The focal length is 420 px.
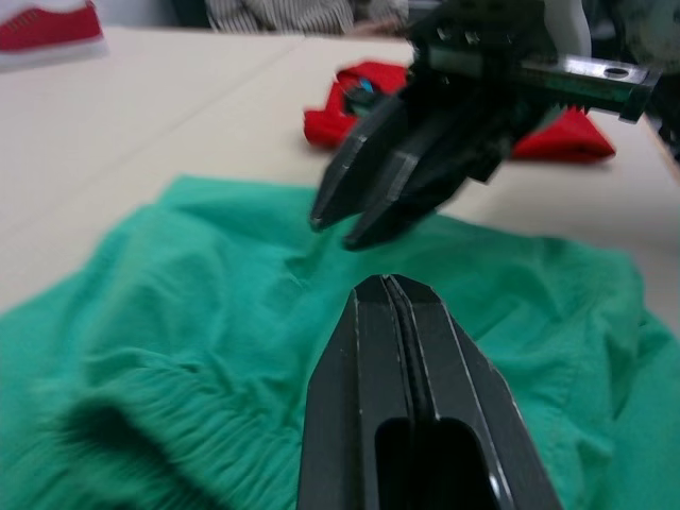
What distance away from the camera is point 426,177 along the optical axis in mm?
129

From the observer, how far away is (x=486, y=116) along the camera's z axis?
142 mm

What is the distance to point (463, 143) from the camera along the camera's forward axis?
0.138 meters

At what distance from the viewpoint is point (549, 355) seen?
0.118m

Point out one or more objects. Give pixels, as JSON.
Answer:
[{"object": "shorts", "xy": [190, 319]}]

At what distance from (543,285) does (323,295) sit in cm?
7.8

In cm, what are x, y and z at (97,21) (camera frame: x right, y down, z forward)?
(-33.0, -31.6, 56.1)

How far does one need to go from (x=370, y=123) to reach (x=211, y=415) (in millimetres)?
108

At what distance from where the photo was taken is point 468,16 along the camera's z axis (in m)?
0.141

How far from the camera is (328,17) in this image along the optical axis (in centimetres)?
91.0

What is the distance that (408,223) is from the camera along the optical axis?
136mm

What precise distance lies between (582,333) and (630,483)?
1.54 inches

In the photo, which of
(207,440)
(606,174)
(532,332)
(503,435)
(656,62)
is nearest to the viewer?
(503,435)

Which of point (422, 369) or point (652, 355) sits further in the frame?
point (652, 355)

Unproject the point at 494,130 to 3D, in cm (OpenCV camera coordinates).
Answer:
(5.2, -4.2, 14.0)

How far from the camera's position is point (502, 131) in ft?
0.465

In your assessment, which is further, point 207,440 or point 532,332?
point 532,332

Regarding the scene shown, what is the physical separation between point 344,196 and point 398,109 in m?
0.042
